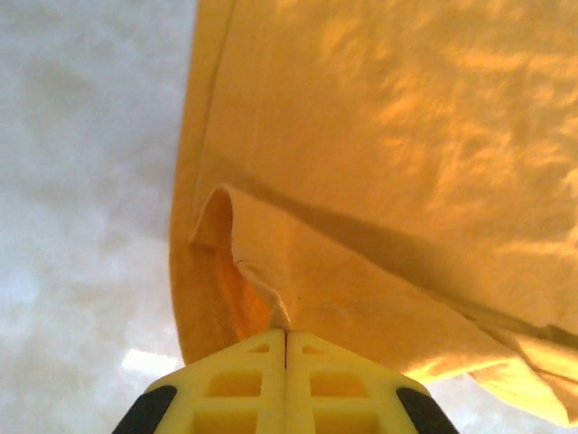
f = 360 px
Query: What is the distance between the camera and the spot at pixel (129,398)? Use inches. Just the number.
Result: 6.5
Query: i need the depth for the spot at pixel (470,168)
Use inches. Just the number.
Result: 6.9
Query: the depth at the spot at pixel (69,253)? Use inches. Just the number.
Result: 6.1
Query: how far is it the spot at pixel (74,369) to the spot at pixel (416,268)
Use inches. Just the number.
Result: 6.6
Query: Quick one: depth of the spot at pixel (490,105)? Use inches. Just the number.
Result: 7.0
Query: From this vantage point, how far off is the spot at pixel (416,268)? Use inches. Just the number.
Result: 6.9
